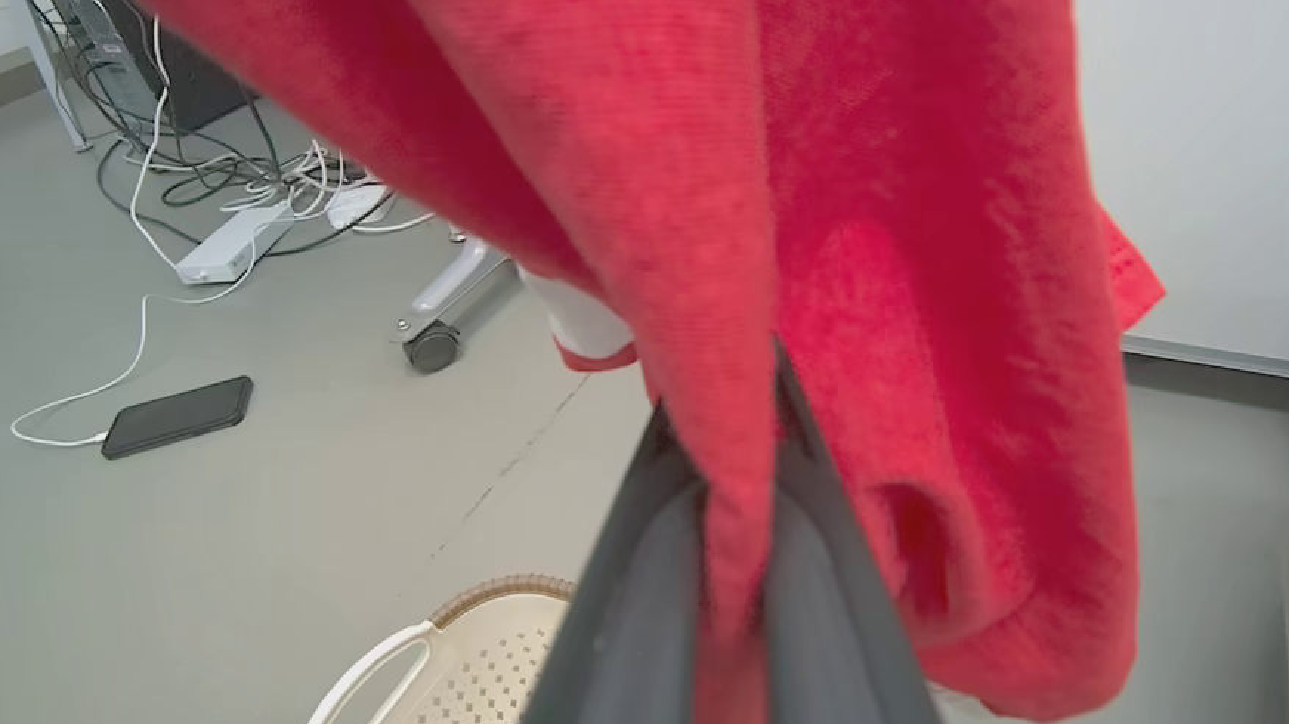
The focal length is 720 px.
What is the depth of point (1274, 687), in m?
0.503
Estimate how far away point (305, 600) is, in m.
0.641
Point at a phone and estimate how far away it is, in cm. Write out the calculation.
Location: (176, 417)
Opposite edges: (106, 437), (249, 397)
Span in pixels = √((249 - 106)² + (437 - 397)²) = 148 px
Real span ≈ 17.1 cm
Distance = focal length × real span / span in pixels = 720 × 17.1 / 148 = 83.2 cm
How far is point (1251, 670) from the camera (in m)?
0.515
